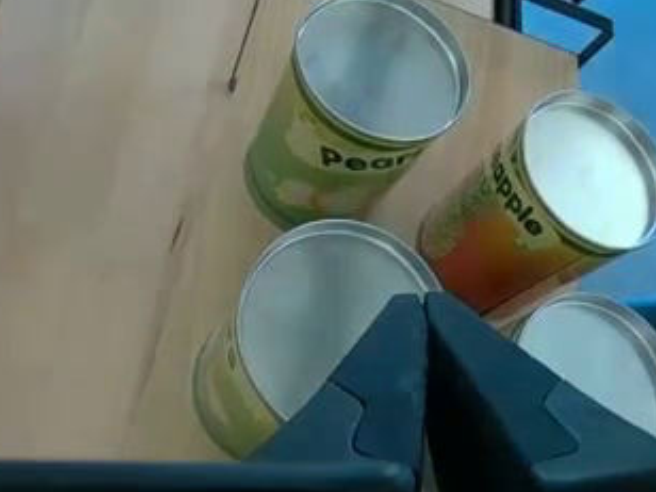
(1) Measure the green can at pixel (x=373, y=90) for me, longest side.
Solution: 11.2 cm
(2) For this image, determine the depth of the green can at pixel (x=373, y=90).
Solution: 25.0 cm
(3) 10 cm: is the green can at pixel (x=373, y=90) wider than that?
Solution: no
(4) Give me the direct distance from the orange pineapple can at pixel (x=559, y=205) to the green can at pixel (x=373, y=90).
Solution: 7.9 cm
